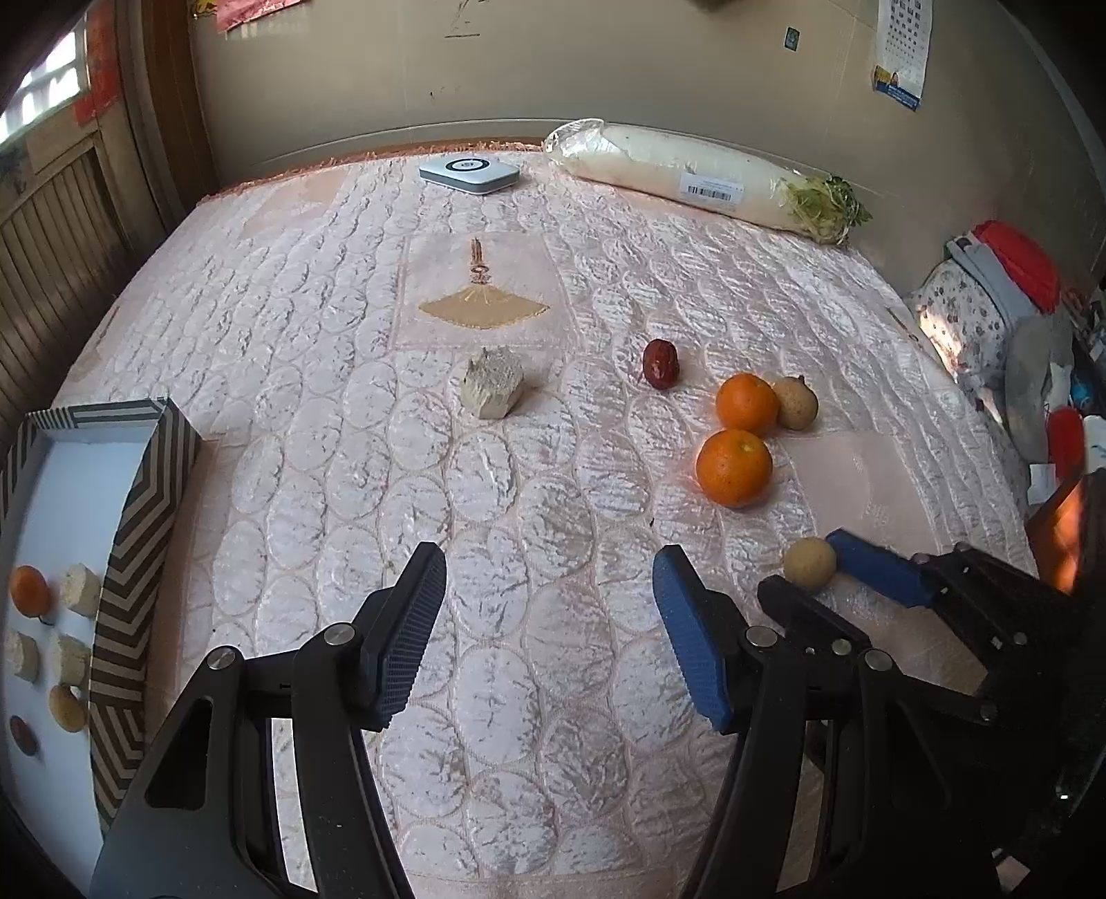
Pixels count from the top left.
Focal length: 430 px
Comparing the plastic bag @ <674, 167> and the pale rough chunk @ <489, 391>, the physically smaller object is the pale rough chunk.
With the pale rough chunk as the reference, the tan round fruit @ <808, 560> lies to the right in the picture.
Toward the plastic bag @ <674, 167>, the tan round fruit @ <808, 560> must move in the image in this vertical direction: up.
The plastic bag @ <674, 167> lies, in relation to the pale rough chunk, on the right side of it in the image.
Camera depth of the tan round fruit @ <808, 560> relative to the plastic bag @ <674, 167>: closer.
